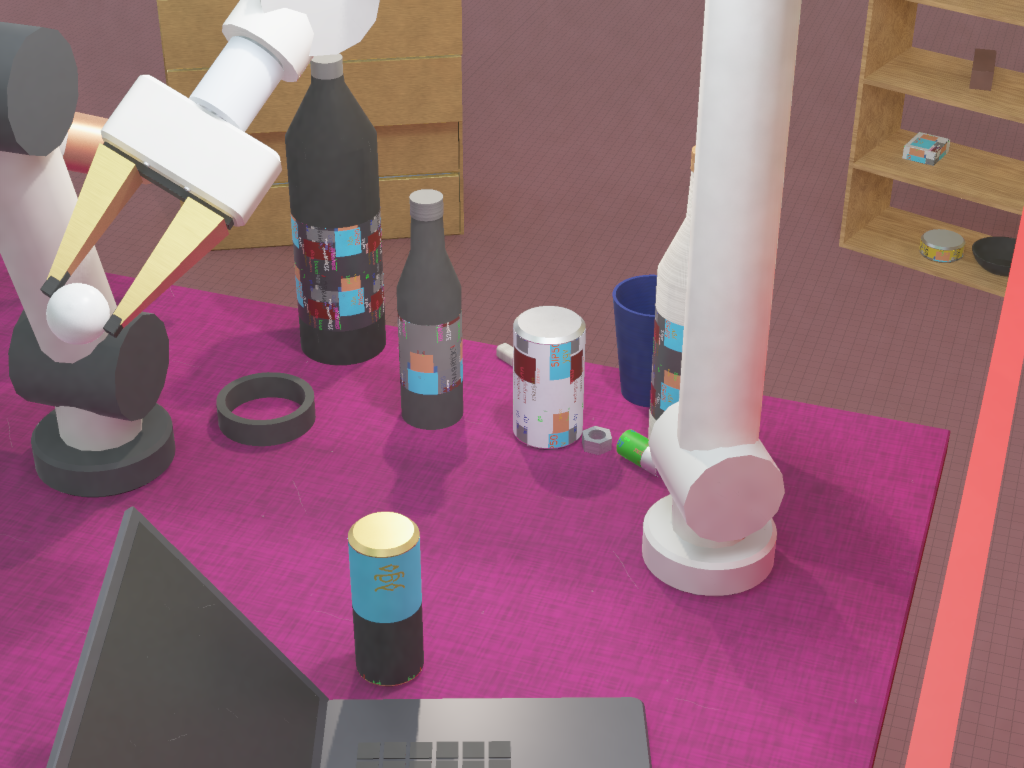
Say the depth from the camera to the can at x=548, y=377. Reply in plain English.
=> The can at x=548, y=377 appears at a camera distance of 1.49 m.
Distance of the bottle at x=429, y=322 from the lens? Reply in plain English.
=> The bottle at x=429, y=322 has a depth from the camera of 1.50 m.
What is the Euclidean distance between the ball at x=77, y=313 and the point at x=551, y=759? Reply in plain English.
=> The segment joining the ball at x=77, y=313 and the point at x=551, y=759 has a length of 0.46 m.
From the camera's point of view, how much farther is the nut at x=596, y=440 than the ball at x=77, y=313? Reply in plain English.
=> The additional distance from the camera to the nut at x=596, y=440, beyond the ball at x=77, y=313, is 0.40 m.
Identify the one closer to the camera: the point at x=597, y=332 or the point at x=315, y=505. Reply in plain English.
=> Of the two, the point at x=597, y=332 and the point at x=315, y=505, the one nearest the camera is the point at x=315, y=505.
